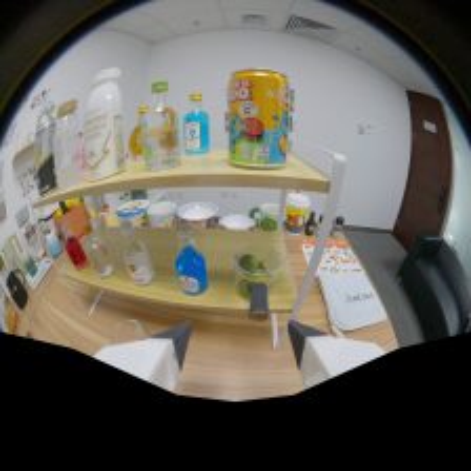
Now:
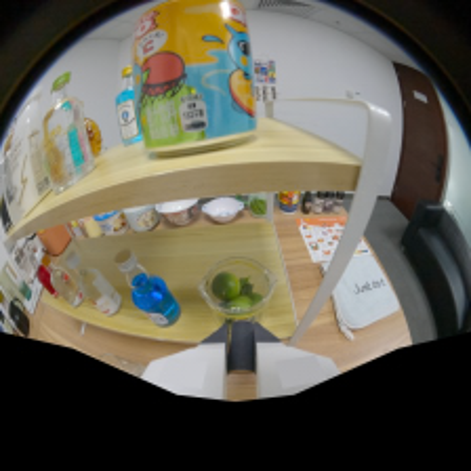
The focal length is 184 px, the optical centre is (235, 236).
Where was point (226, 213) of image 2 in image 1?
[239, 227]
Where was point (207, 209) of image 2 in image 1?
[223, 222]
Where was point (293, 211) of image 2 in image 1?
[297, 232]
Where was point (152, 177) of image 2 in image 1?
[245, 176]
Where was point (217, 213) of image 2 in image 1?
[232, 226]
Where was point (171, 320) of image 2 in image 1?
[201, 289]
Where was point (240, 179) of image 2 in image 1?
[281, 183]
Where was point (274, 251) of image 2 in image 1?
[281, 252]
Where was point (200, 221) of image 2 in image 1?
[215, 232]
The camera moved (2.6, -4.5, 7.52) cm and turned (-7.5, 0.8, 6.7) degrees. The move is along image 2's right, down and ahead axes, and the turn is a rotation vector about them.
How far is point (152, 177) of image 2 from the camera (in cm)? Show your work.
Same point in image 1: (245, 176)
Lens distortion: too large to triangulate
Depth ≈ 5.3 cm
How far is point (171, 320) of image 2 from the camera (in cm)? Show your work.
Same point in image 1: (201, 289)
Lens distortion: too large to triangulate
Depth ≈ 17.6 cm
